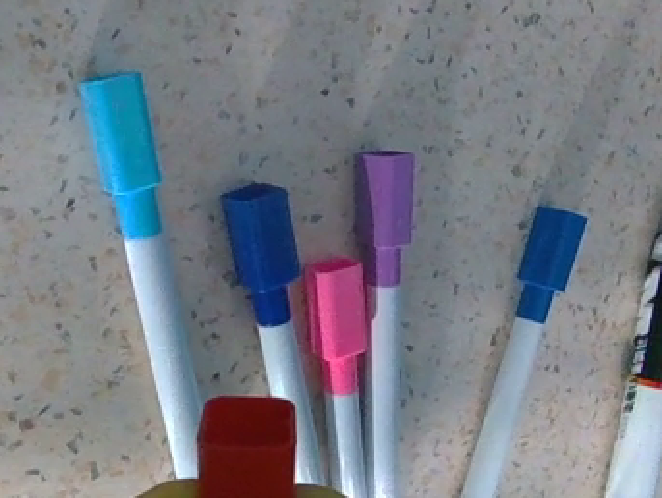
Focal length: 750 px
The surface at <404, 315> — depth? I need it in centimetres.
22 centimeters
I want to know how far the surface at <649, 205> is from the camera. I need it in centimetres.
28 centimeters
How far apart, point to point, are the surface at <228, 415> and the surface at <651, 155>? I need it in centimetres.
23 centimeters
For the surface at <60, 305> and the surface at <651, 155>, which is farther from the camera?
The surface at <651, 155>
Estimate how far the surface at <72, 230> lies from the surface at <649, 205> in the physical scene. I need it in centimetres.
21 centimeters
